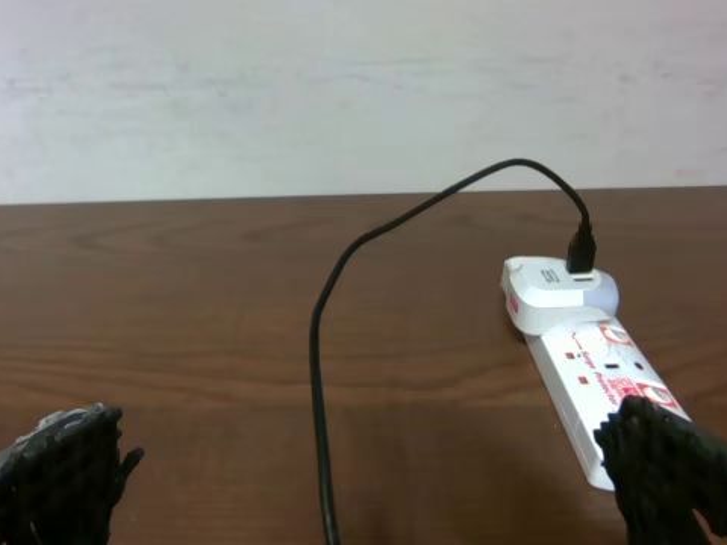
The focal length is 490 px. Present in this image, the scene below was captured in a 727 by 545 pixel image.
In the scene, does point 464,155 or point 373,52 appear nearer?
point 373,52

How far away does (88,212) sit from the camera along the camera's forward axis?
23.71 inches

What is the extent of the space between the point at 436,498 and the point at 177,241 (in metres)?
0.388

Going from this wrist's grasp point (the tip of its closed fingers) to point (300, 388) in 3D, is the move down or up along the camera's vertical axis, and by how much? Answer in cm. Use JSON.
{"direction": "down", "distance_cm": 4.4}

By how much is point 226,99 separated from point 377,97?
0.174 m

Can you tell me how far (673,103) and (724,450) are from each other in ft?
1.989

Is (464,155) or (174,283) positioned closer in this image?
(174,283)

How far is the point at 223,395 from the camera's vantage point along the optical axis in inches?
13.00

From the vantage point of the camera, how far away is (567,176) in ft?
1.975

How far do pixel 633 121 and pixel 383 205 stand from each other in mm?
302

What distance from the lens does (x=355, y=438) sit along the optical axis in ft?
0.974

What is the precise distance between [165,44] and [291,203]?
0.221 metres

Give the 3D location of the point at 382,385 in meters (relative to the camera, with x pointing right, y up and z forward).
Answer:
(0.013, -0.076, 0.333)

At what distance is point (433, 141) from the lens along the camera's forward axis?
582 millimetres

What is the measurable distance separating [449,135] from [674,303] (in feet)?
0.972

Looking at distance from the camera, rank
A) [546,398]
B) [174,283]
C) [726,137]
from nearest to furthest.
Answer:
[546,398]
[174,283]
[726,137]

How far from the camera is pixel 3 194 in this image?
62.2 centimetres

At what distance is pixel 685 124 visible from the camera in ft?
1.859

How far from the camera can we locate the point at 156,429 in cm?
30.7

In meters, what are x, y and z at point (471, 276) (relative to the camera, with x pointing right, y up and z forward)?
(0.096, -0.003, 0.440)

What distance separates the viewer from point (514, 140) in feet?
1.901

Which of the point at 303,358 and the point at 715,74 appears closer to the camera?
the point at 303,358

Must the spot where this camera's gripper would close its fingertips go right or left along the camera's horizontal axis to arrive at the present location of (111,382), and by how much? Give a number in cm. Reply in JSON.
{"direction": "left", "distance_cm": 17.7}

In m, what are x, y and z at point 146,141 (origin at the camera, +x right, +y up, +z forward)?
(-0.263, 0.158, 0.585)

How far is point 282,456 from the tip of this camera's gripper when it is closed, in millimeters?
210

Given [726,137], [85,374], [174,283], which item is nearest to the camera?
[85,374]

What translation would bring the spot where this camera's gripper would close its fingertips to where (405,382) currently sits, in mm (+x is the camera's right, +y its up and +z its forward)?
(30, -40, 241)
